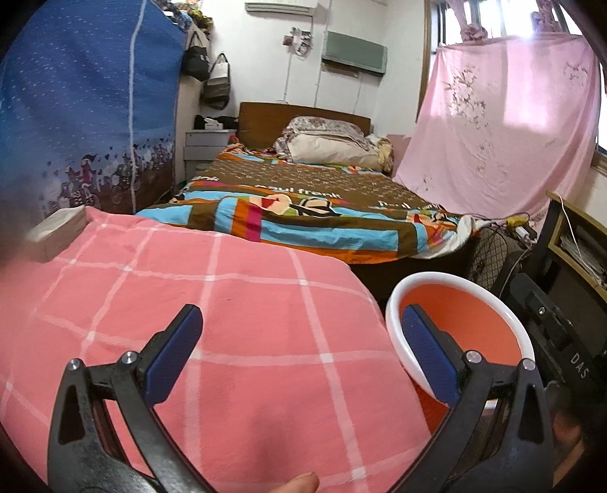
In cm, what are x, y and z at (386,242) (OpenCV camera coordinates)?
(24.8, 0.3, 63.6)

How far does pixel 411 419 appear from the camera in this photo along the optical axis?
14.2 cm

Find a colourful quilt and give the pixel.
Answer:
(322,220)

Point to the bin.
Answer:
[474,303]

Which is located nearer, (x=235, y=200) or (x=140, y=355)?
(x=140, y=355)

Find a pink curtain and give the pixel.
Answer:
[504, 121]

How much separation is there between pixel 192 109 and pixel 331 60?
151.9cm

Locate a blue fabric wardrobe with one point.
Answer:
[87,106]

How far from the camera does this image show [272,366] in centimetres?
16.1

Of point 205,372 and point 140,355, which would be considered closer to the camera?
point 140,355

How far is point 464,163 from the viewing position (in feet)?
3.49

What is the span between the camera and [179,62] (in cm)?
119.4

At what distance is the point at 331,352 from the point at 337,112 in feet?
8.29

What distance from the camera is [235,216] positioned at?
574 mm

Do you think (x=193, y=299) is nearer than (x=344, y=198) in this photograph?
Yes

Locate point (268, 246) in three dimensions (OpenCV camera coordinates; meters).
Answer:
(-0.044, 0.007, 0.328)

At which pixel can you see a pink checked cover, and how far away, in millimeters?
(228, 341), 171 millimeters

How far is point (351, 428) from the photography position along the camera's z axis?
0.412 ft

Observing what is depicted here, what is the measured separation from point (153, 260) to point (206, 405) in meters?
0.19

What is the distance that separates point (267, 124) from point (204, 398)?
7.997ft

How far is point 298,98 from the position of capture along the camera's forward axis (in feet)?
7.11

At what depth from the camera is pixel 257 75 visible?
6.573 ft

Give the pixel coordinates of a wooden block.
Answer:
(57, 231)
